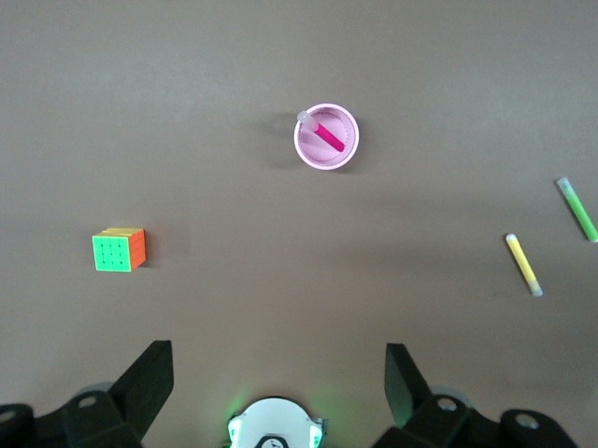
What's the range from the camera to the point at x=426, y=217? I need it in meters. A rough figure will do. Number only.
=> 0.63
Depth estimate for the point at x=179, y=273, please. I need it in meters. A rough figure will do. Number only.
=> 0.66
distance from the point at x=160, y=259 to the point at x=426, y=217? I need it in meters. A rough figure will do. Number only.
=> 0.48
Compute the depth of the point at x=49, y=180 in camera coordinates. I need it in meters. A rough figure will do. Number only.
=> 0.62
